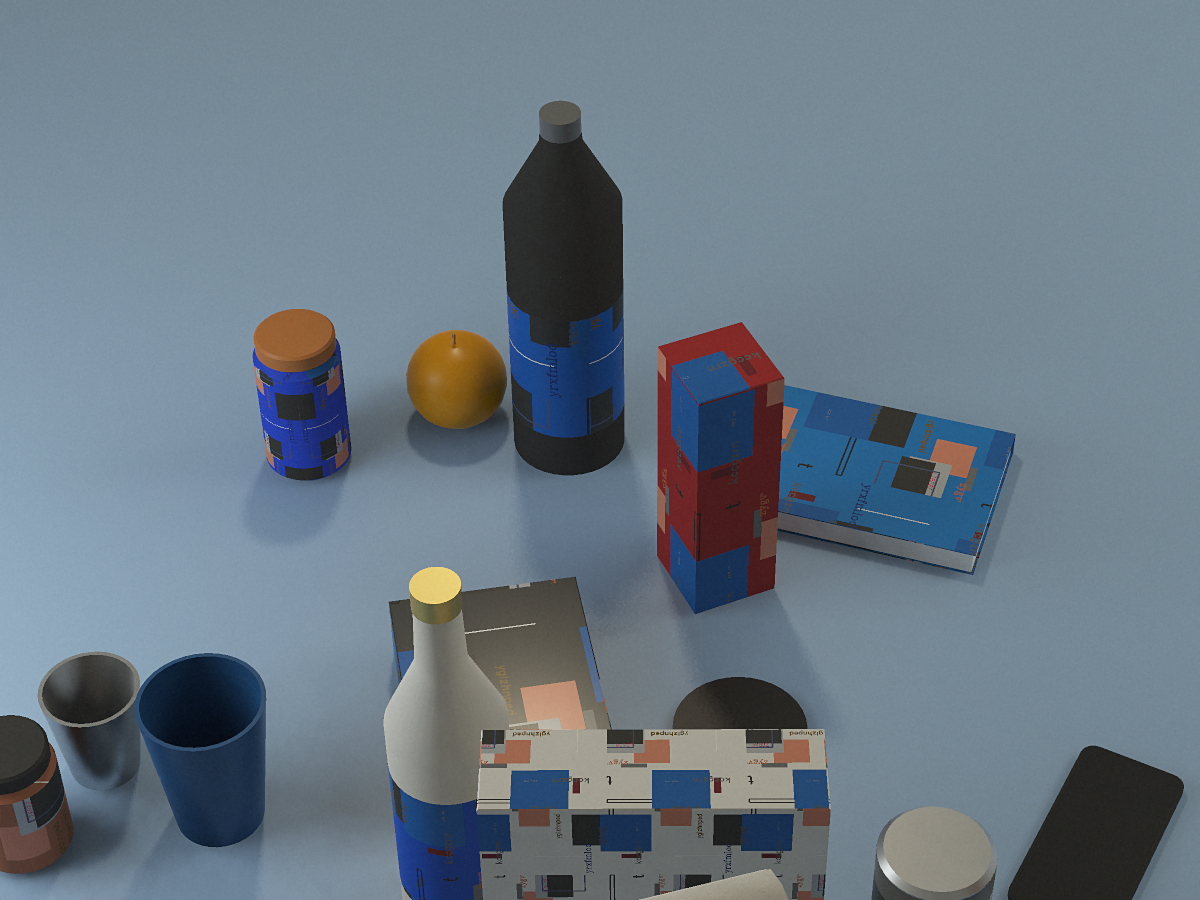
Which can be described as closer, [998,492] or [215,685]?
[215,685]

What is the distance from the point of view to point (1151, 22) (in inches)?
94.36

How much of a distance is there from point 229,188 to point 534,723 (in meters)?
0.747

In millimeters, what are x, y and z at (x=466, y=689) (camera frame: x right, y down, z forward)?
(-79, 142, 1462)

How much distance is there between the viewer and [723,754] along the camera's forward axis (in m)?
1.322

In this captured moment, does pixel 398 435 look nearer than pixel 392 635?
No

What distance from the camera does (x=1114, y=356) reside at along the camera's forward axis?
202.8 centimetres

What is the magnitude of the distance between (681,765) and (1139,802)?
0.484m

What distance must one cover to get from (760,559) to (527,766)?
523 millimetres

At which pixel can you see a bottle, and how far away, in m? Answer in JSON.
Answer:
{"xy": [565, 301], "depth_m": 1.814}

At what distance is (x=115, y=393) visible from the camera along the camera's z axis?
201.1 centimetres

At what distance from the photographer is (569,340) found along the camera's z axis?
1.839 meters

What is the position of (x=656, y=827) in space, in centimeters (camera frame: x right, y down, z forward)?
(3.0, 19.9, 130.4)

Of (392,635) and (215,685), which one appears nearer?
(215,685)

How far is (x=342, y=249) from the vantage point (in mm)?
2148

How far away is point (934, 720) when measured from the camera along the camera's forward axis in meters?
1.739

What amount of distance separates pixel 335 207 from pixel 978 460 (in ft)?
2.101

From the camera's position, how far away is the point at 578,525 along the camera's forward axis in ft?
6.199
